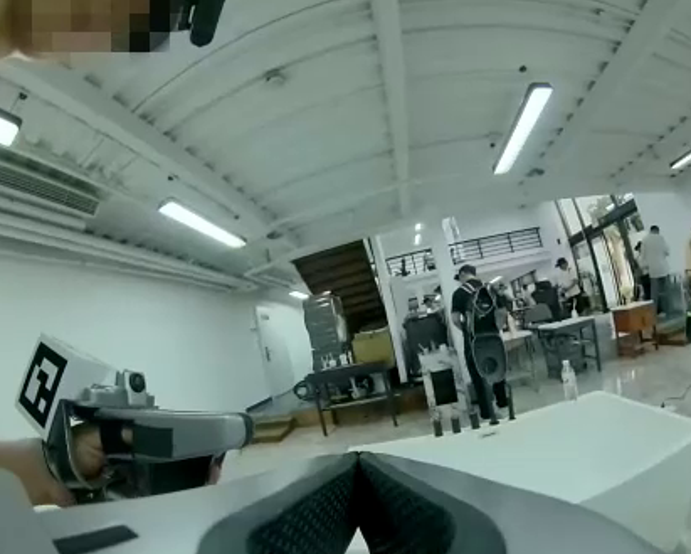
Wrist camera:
Not the pixel distance, the real one: how far is the spot at <397, 374> from the bathtub @ <584, 438>? (Unit: cm) Digits only.

307

distance the spot at <258, 457> and the spot at <446, 319>
(Unit: cm) Digits only.

315

How far is the bathtub @ <584, 438> from me, looking through this camera? (Unit: cm) Digits only.

62

I need to know which of the spot at <333, 111> and the spot at <552, 175> is farther from the camera.

spot at <552, 175>

Tell me if the spot at <258, 457> is nearer to the camera than 500 cm. Yes or no?

yes

160 cm: is the spot at <338, 224> farther than that from the camera? Yes or no?

yes

Estimate how far the spot at <333, 111> lies from the spot at <338, 224> in the physical scene. (Unit: cm) Digits only.

196

